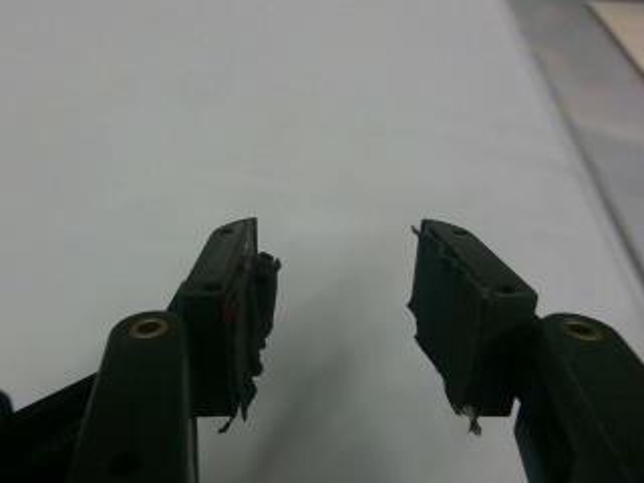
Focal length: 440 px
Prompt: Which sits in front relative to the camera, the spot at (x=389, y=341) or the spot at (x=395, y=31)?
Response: The spot at (x=389, y=341) is nearer.

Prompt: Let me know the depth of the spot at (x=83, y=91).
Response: That's 20.5 centimeters.

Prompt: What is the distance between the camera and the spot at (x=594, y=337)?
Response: 7.1 centimeters.

